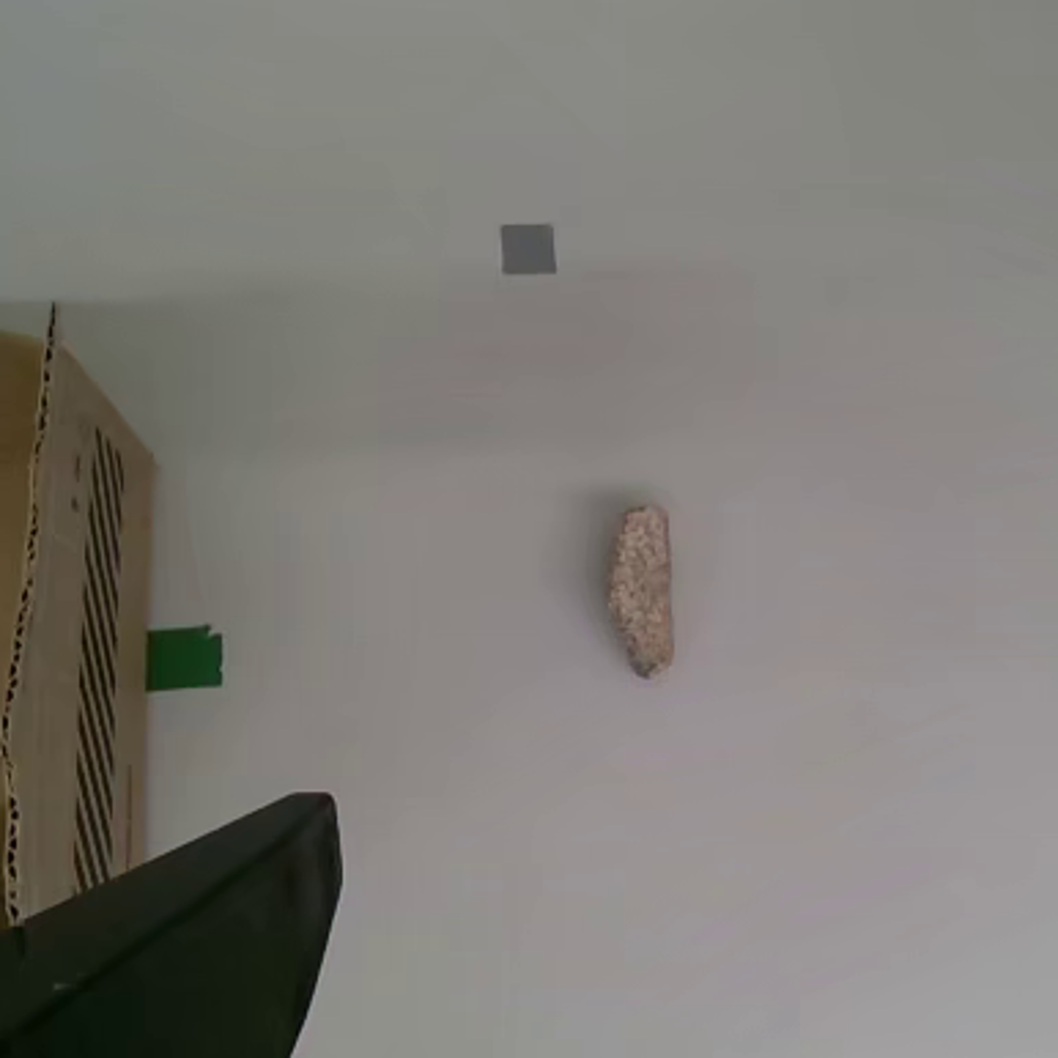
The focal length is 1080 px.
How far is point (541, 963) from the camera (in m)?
0.431
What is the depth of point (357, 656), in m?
0.446
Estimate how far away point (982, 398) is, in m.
0.499
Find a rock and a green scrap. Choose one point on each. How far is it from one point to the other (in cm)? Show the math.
Rock: at (640, 587), depth: about 43.5 cm
Green scrap: at (182, 659), depth: about 43.8 cm
Difference across the image: about 18.9 cm
Depth difference = 43.8 - 43.5 = 0.3 cm
Straight-line distance = sqrt(difference across the image^2 + depth difference^2) = sqrt(18.9^2 + 0.3^2) = 18.9 cm
